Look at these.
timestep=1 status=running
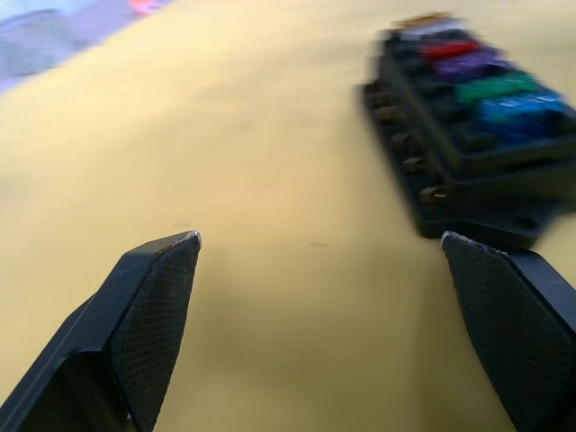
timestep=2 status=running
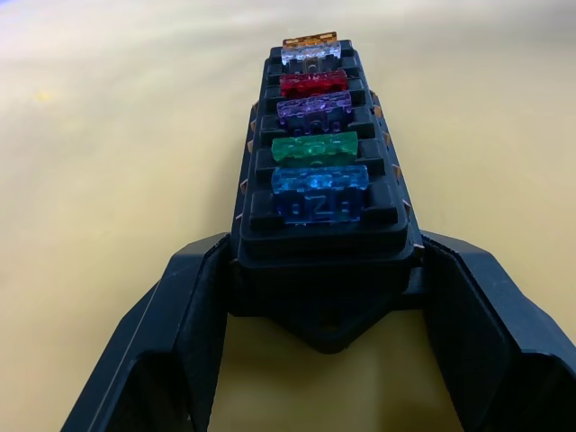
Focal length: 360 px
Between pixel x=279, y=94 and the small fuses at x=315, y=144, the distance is 1.5 inches.
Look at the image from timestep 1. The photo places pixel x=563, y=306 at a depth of 2.4 inches.
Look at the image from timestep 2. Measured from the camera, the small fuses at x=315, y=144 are 3.8 inches away.
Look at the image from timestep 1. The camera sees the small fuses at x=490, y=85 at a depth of 4.2 inches.
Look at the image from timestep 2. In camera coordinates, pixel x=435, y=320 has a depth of 3.1 inches.
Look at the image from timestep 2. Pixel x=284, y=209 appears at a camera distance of 3.1 inches.
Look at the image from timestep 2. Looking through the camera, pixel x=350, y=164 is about 3.7 inches away.
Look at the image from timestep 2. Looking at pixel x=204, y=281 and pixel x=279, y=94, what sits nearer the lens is pixel x=204, y=281.
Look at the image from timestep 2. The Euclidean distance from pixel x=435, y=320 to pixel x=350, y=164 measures 1.7 inches.
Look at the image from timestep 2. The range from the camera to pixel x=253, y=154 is 4.1 inches.
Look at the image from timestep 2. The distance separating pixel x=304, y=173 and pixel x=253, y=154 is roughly 1.1 inches.
